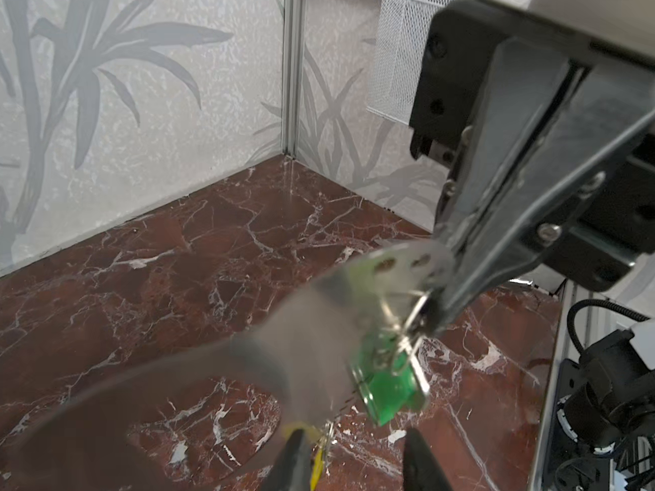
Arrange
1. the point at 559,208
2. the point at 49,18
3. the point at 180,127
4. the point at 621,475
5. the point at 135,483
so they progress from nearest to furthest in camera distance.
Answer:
the point at 559,208 → the point at 135,483 → the point at 621,475 → the point at 49,18 → the point at 180,127

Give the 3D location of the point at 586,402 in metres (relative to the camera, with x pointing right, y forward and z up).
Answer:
(0.313, 0.379, -0.177)

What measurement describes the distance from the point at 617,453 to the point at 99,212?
850 mm

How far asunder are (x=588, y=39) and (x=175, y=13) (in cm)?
66.4

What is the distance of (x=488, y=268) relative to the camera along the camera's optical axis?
3.05 inches

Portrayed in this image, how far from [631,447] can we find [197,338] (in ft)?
1.937

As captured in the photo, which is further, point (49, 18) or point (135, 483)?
point (49, 18)

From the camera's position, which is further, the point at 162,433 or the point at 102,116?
the point at 102,116

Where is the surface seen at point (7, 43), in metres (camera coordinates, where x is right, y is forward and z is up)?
(-0.390, 0.459, 0.231)

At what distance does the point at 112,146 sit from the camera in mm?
605

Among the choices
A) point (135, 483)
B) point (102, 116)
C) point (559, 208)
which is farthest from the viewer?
point (102, 116)

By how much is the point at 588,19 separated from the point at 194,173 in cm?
74.7

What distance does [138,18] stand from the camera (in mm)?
557

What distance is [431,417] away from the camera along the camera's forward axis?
0.421m

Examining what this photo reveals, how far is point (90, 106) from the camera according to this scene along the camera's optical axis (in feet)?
1.823

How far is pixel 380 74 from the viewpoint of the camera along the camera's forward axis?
0.636 metres

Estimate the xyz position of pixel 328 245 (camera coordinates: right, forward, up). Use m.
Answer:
(0.004, 0.646, -0.001)

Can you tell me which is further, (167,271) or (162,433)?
(167,271)

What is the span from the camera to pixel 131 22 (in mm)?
552

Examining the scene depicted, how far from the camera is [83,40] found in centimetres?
51.6

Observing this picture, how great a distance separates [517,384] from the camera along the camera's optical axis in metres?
0.466

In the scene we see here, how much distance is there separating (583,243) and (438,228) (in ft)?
0.234
